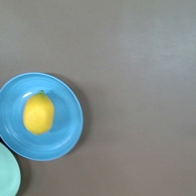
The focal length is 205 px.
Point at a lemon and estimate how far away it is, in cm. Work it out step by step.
Pixel: (39, 113)
Edge pixels: (38, 92), (38, 134)
Span in pixels = 134 - 92 = 42 px
True span ≈ 8.7 cm
Depth = focal length × true span / span in pixels = 205 × 8.7 / 42 = 42.5 cm
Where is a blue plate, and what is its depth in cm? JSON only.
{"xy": [68, 135], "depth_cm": 45.7}
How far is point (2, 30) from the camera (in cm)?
42.1
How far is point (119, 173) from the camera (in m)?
0.488
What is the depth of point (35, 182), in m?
0.508
